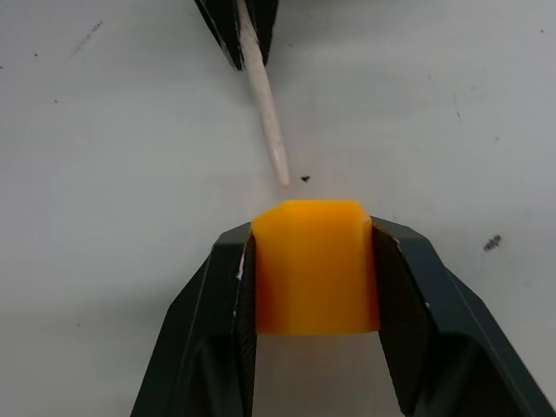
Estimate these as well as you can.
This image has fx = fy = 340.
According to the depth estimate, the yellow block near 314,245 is 8.0 centimeters from the camera.
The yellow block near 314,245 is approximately 2.8 centimeters in width.
